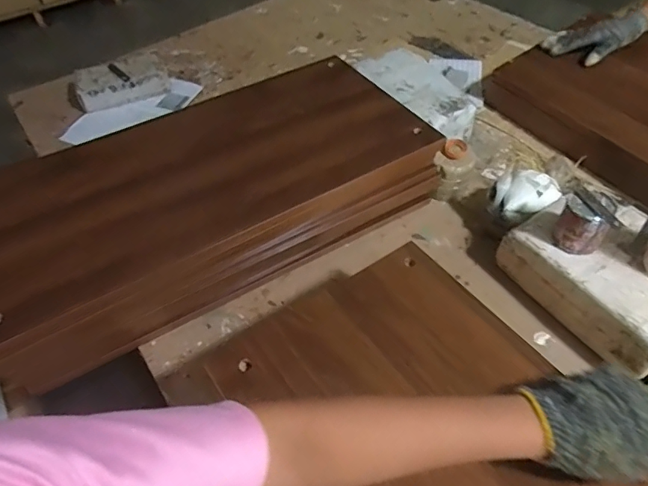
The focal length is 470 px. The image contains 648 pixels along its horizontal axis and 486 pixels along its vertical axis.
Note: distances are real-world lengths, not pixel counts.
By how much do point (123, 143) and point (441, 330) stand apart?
0.604m

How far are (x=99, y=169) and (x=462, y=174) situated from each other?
24.69 inches

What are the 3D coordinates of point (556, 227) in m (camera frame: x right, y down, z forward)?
(0.347, -0.023, 0.715)

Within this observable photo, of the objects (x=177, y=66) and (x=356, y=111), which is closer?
(x=356, y=111)

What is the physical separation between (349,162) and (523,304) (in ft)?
1.206

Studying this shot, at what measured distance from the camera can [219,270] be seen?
26.68 inches

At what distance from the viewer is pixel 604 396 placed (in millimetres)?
446

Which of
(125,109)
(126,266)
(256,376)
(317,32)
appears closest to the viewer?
(256,376)

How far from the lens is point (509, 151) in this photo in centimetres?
98.9

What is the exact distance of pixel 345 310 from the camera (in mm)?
589

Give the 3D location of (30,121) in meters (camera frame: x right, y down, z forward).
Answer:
(-0.740, -0.307, 1.172)

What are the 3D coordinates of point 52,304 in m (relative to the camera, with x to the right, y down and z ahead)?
(-0.345, 0.077, 0.591)

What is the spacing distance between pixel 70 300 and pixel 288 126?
0.418 meters

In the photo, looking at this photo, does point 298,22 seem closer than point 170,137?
No

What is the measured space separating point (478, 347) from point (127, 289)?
17.51 inches

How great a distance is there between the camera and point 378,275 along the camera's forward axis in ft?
2.027

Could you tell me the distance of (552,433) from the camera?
1.378 feet

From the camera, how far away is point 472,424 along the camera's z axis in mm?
417

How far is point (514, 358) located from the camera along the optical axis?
1.861ft

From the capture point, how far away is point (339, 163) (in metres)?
0.737

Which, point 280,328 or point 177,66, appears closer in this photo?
point 280,328

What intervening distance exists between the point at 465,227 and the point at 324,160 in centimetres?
31.7

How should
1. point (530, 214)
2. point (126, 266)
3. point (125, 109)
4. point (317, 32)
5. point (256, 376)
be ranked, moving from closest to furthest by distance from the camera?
point (256, 376) < point (126, 266) < point (530, 214) < point (125, 109) < point (317, 32)
